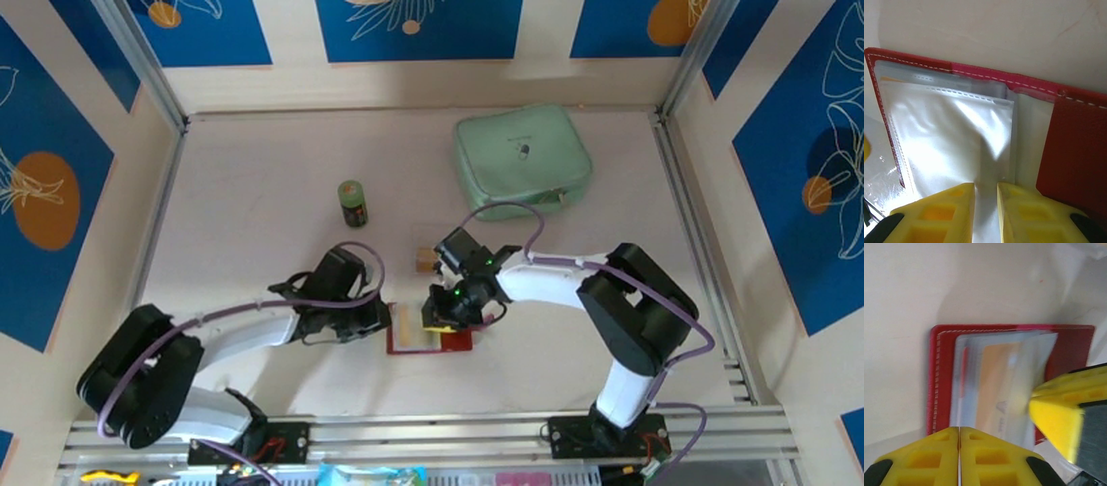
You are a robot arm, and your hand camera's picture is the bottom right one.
From the camera, how far is the holder near (940, 377)?
9.9 centimeters

Gripper pointing at the holder near (940, 377) with under 1 centimeter of offset from its axis?
no

